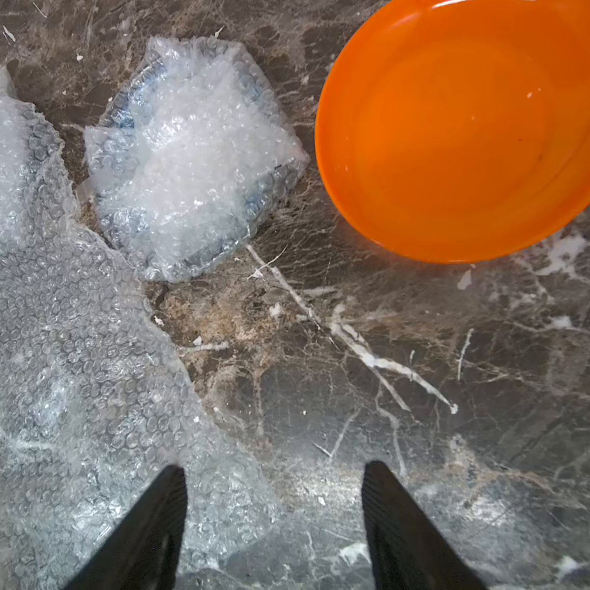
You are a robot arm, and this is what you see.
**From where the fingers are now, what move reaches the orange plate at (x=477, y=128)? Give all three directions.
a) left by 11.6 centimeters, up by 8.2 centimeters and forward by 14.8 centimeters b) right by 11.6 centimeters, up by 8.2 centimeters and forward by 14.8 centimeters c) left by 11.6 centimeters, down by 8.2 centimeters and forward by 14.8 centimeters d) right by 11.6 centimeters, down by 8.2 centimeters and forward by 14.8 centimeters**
b

